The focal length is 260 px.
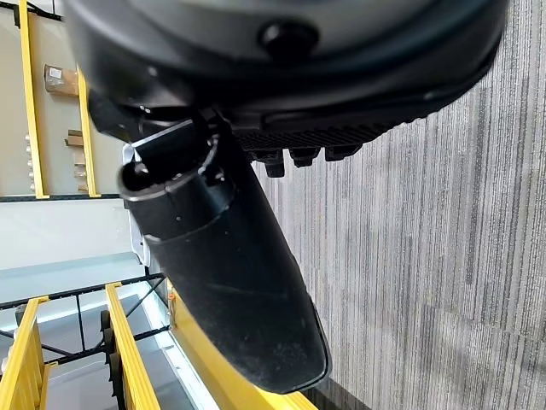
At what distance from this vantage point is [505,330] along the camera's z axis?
51.9 cm

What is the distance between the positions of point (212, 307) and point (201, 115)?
0.06 metres

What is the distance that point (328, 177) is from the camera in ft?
2.97

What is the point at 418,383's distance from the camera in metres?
0.68

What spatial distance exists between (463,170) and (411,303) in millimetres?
358

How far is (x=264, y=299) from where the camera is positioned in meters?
0.08

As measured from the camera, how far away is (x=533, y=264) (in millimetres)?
479

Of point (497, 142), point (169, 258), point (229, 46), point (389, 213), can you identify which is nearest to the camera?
point (229, 46)

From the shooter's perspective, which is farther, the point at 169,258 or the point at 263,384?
the point at 263,384

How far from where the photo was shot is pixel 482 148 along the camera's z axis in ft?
1.75

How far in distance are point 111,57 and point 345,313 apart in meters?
0.95

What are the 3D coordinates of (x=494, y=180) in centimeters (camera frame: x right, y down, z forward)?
(45.6, -6.6, 52.1)

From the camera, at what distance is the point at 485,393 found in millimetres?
551

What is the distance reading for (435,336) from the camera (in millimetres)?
635

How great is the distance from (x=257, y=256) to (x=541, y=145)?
0.64 metres

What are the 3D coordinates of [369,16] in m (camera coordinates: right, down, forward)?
(0.018, -0.035, 0.046)

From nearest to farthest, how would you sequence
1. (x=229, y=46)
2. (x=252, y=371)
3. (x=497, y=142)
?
1. (x=229, y=46)
2. (x=252, y=371)
3. (x=497, y=142)

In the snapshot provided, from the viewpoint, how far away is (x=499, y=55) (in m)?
0.50

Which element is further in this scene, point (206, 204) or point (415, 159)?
point (415, 159)

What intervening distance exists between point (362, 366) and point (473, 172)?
2.161 ft

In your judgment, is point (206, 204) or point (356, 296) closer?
point (206, 204)

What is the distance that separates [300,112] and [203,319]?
0.225ft

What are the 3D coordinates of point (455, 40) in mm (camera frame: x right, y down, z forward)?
(36, -34, 50)
